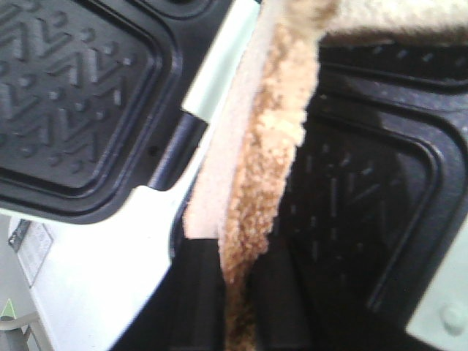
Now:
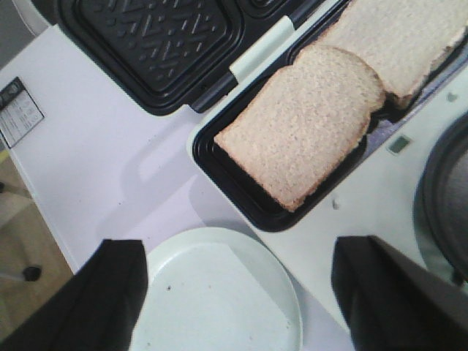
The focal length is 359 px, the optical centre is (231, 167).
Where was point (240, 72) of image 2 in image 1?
[201, 107]
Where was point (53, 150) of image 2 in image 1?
[63, 278]
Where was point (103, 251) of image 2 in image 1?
on the gripper
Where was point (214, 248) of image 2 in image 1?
out of view
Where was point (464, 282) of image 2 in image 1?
out of view
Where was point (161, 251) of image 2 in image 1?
out of view
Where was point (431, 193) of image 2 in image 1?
out of view
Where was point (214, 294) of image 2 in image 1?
out of view
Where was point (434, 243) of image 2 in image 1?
out of view
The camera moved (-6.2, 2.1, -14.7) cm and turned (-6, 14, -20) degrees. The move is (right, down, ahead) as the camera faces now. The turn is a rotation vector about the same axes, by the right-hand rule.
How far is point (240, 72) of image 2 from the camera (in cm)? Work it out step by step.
Same point in image 1: (201, 107)
Lens distortion: small
Without the rotation = (201, 107) rotated by (6, -14, 20) degrees = (140, 41)
Shift in x = 140 - 240 = -100 px
Pixels from centre = 140 - 231 = -91 px
Depth = (focal length * move right - pixels from centre * move ahead) / shift = (359 * (-6.2) - (-91) * (-14.7)) / (-100) = (-2225.8 - 1337.7) / (-100) = -3563.5 / (-100) = 35.6 cm
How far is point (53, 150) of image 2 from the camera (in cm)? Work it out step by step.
Same point in image 1: (63, 278)
Lens distortion: small
Without the rotation = (63, 278) rotated by (6, -14, 20) degrees = (-82, 164)
Shift in x = -82 - 53 = -135 px
Pixels from centre = -82 - 231 = -313 px
Depth = (focal length * move right - pixels from centre * move ahead) / shift = (359 * (-6.2) - (-313) * (-14.7)) / (-135) = (-2225.8 - 4601.1) / (-135) = -6826.9 / (-135) = 50.6 cm
